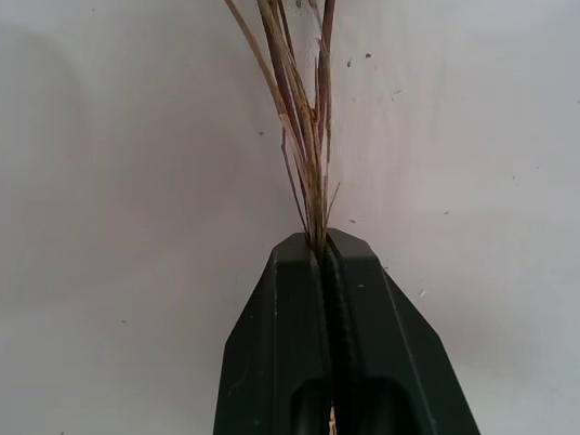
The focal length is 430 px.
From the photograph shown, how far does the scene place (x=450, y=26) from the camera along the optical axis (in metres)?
0.110

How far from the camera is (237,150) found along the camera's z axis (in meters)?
0.109

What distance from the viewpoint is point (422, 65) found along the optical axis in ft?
0.361

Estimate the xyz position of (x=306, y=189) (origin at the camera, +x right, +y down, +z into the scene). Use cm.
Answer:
(0.4, -0.6, 9.2)

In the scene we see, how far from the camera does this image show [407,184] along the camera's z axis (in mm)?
109

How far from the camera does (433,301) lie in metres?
0.107

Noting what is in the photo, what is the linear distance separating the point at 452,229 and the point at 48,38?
0.121 meters

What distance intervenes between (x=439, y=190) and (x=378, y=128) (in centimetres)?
2.2

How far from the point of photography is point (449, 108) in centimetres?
10.9

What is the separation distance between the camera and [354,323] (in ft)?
0.217

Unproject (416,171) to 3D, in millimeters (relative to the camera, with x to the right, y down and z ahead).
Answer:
(32, -12, 109)

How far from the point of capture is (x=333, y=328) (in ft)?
0.244

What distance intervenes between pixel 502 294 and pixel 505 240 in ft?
0.044

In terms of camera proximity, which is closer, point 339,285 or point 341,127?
point 339,285

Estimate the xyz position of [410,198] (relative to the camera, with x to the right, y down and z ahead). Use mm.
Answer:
(30, -5, 108)

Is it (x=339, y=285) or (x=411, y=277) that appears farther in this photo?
(x=411, y=277)

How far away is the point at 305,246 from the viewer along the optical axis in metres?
0.083

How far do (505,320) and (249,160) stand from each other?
75 mm

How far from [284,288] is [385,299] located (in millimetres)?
17

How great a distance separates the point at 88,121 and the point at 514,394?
12.9 cm

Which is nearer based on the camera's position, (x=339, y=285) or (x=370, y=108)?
(x=339, y=285)
